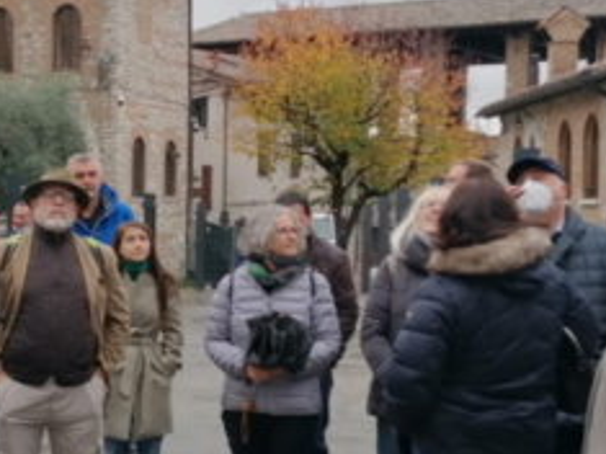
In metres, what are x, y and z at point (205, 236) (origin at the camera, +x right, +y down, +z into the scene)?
(-2.57, 0.24, 31.86)

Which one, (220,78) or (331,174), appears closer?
(331,174)

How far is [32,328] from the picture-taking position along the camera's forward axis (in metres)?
5.11

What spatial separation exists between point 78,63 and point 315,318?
99.1ft

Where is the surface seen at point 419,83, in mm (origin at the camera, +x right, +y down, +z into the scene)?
(3395, -4228, 36999)

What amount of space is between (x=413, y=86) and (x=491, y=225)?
32.7 meters

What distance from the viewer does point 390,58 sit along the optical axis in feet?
121

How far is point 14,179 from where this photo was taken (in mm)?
14045

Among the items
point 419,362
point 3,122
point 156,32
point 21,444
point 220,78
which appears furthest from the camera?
point 220,78

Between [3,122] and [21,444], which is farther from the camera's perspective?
[3,122]

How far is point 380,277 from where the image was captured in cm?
518

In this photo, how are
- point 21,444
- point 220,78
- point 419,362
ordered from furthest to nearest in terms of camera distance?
point 220,78 > point 21,444 > point 419,362

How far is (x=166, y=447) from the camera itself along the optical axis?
915cm

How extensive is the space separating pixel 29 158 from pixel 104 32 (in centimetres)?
579

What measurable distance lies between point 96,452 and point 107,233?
4.96ft

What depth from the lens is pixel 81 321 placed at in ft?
17.0

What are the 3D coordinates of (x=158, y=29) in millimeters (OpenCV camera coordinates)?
(-4327, -5869, 36554)

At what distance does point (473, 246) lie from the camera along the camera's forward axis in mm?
4074

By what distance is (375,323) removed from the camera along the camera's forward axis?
515 centimetres

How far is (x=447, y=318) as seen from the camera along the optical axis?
13.3 ft

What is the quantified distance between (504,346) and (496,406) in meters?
0.20

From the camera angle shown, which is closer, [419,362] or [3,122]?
[419,362]

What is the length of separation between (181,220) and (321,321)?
111 ft
